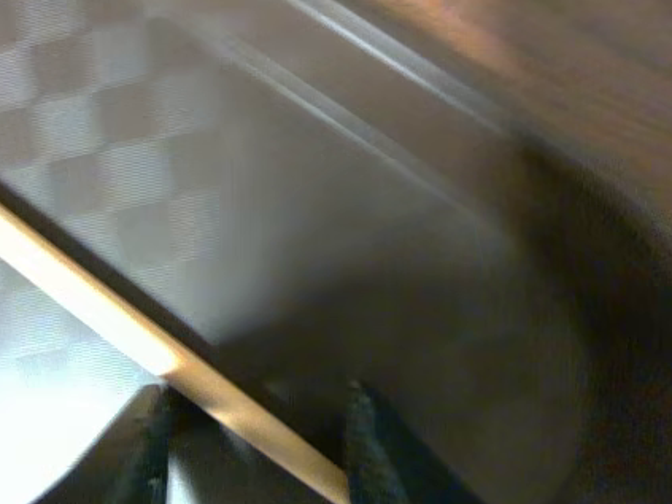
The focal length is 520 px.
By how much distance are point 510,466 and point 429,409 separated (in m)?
0.018

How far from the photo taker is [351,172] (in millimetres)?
102

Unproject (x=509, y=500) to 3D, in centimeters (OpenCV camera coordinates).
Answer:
(3.2, 4.7, 10.3)

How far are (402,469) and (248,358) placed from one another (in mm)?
39

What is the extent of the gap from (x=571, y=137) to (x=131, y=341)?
0.307 feet

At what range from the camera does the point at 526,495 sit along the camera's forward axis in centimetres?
10.4

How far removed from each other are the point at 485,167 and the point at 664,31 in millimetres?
44

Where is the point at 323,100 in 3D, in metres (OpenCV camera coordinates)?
(-0.003, -0.030, 0.101)

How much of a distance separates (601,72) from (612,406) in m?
0.064

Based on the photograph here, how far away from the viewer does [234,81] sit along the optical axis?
3.93 inches

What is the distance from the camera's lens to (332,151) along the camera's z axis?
0.101 m

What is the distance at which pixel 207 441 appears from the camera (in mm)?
99

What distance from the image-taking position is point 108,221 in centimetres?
9.8

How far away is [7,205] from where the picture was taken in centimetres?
9.7

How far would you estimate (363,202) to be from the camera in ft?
0.334

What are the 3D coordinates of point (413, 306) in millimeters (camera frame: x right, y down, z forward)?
(14, 10, 102)

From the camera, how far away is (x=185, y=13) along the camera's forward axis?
0.099 m
